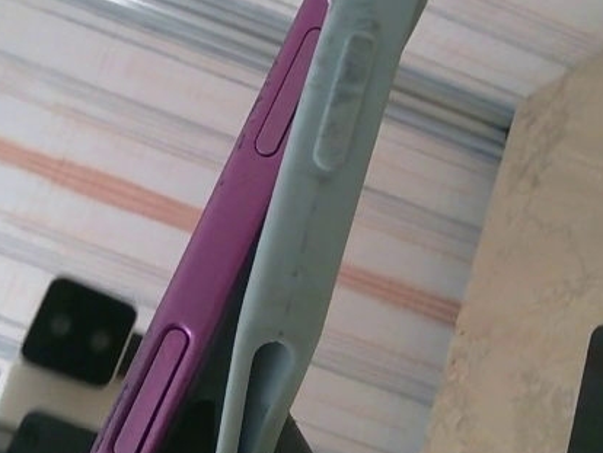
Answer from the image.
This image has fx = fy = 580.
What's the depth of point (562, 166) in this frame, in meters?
0.604
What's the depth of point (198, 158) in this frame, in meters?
0.730
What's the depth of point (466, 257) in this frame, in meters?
0.784
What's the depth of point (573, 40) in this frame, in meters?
0.617
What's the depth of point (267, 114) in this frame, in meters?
0.083
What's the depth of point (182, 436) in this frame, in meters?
0.080
